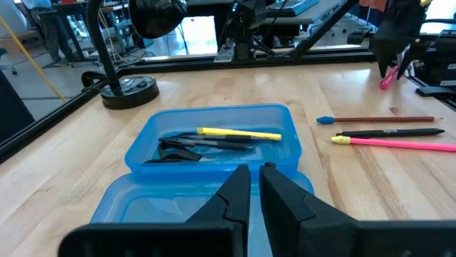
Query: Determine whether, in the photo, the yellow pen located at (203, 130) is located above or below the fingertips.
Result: above
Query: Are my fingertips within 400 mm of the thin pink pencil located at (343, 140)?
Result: yes
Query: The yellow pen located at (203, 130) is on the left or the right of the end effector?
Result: left
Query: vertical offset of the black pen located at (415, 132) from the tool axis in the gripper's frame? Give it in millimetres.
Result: down: 56
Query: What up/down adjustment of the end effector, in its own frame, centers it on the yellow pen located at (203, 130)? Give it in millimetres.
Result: down: 68
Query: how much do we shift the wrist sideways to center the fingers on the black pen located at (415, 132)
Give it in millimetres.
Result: right: 251
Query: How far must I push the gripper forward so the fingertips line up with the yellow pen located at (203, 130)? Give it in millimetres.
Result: 244
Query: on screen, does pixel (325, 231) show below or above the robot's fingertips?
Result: below
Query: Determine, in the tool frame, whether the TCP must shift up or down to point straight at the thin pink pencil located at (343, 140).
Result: down
